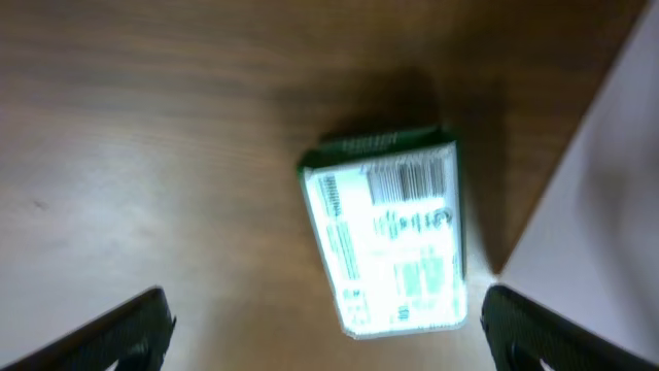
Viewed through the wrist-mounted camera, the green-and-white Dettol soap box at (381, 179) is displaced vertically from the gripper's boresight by 1.8 cm up.
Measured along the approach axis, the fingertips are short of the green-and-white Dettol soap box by 4.5 cm.
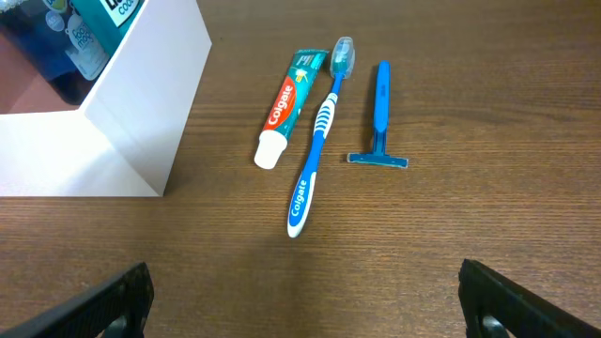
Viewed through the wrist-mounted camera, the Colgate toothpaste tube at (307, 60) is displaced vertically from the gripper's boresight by 4.4 cm up.
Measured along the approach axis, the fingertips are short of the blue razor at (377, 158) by 13.5 cm.
